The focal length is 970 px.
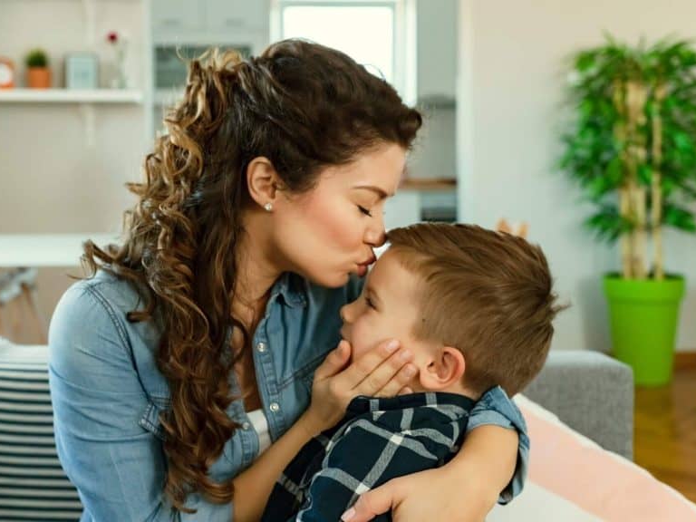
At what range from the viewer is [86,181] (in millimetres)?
5300

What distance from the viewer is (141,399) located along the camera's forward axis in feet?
4.04

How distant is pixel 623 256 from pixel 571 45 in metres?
1.21

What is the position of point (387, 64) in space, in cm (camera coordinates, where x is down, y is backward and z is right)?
(-142, -706, 28)

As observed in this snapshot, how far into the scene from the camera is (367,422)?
1.16m

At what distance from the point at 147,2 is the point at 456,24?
2.22 m

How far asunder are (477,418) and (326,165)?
367 mm

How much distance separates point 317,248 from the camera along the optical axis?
124 cm

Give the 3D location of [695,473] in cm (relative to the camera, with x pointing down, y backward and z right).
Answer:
(73, -338, 119)

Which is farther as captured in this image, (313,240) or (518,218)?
(518,218)

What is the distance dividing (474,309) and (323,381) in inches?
8.4

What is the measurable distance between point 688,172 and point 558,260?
898mm

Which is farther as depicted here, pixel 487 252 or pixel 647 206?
pixel 647 206

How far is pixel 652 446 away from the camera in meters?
3.72

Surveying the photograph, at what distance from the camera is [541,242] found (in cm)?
543

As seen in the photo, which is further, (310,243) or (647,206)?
(647,206)

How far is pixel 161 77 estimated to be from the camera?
5.94m

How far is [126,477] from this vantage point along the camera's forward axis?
1.21m

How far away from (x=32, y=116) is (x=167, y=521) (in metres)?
4.42

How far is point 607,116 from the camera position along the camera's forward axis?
4.82m

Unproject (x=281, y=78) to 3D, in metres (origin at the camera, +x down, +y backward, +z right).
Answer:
(-0.23, -1.21, -0.08)
